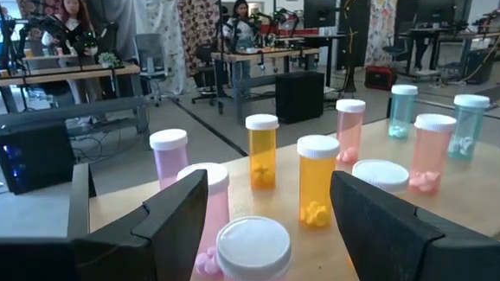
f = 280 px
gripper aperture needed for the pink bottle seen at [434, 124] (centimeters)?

about 2.5 centimeters

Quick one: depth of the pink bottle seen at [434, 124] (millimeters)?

about 208 millimeters

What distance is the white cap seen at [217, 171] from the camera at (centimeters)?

about 14.6 centimeters

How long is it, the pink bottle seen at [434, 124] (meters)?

about 0.065 meters

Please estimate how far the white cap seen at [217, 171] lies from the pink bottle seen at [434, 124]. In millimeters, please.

about 169 millimeters

